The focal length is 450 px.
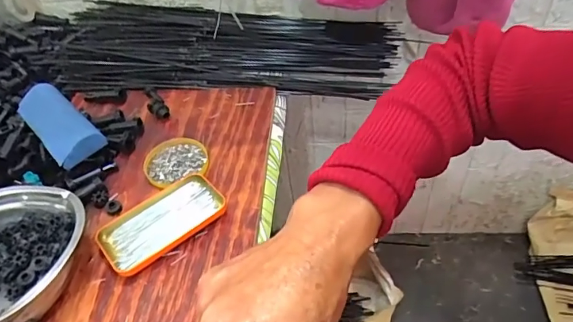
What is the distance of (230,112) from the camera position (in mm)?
698

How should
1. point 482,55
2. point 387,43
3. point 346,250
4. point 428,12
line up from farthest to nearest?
point 387,43, point 428,12, point 482,55, point 346,250

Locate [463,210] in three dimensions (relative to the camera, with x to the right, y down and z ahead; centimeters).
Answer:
(55.0, 15.3, 139.4)

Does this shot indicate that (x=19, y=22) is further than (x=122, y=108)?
Yes

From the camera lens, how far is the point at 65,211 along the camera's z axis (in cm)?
53.8

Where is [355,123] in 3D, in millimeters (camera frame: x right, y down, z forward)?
(169, -90, 1099)

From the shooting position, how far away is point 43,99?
64.7 cm

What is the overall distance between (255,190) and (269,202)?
1.29 inches

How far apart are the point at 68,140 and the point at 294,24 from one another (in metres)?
0.45

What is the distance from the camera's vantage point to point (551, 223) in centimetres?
132.5

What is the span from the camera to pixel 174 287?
495 mm

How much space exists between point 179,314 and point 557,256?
1.27 metres

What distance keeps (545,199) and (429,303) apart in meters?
0.45

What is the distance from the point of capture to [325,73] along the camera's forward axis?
761 mm

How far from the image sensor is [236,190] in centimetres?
58.3

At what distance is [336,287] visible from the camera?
0.855 ft

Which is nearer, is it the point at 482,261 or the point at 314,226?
the point at 314,226

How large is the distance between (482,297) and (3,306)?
3.910 feet

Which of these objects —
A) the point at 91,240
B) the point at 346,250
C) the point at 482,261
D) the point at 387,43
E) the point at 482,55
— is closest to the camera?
the point at 346,250

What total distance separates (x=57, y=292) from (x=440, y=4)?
63.5cm

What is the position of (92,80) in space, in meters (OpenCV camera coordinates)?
(-0.324, -0.134, 0.762)

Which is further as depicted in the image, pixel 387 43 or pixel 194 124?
pixel 387 43

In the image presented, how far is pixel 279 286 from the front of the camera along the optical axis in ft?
0.82
